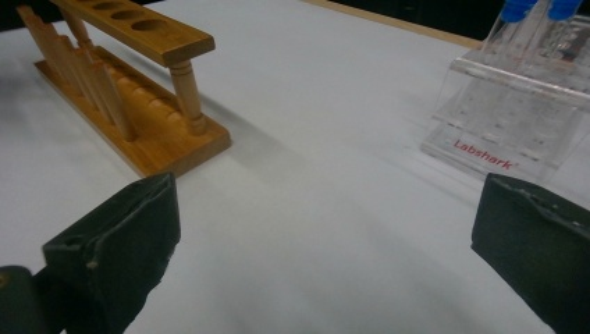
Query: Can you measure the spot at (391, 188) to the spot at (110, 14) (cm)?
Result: 23.0
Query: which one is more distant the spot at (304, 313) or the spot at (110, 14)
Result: spot at (110, 14)
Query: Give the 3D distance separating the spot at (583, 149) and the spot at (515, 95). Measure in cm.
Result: 9.8
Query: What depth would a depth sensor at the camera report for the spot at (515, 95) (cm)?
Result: 19.6
